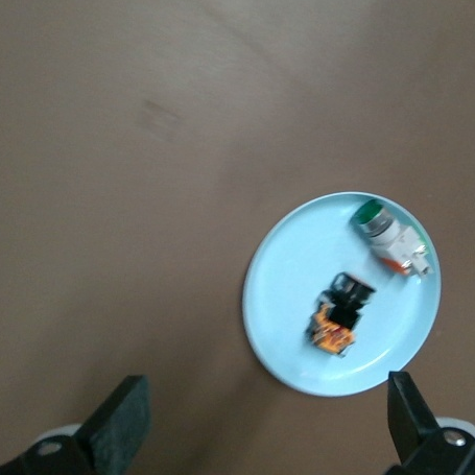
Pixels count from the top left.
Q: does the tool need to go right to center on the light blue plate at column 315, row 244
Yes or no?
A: yes
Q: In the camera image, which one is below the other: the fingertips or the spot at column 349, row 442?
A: the spot at column 349, row 442
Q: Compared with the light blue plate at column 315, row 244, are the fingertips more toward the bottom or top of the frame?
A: bottom
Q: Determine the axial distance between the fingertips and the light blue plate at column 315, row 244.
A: 0.200 metres
